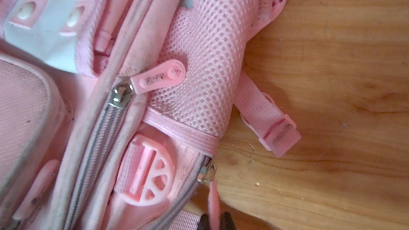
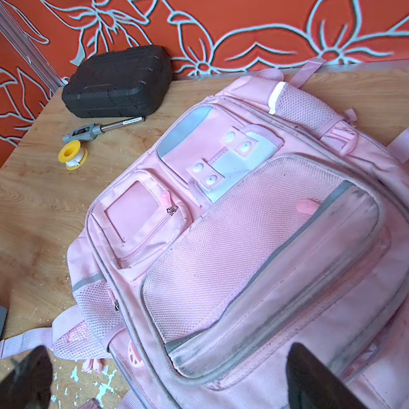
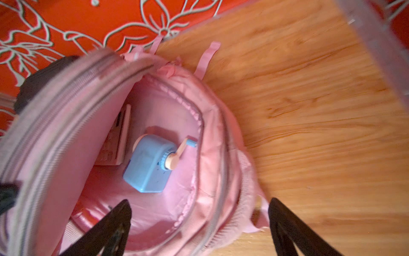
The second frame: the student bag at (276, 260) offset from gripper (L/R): Right by 9.1 centimeters
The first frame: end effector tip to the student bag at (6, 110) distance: 12.5 centimeters
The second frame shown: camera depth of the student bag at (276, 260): 22.9 centimeters
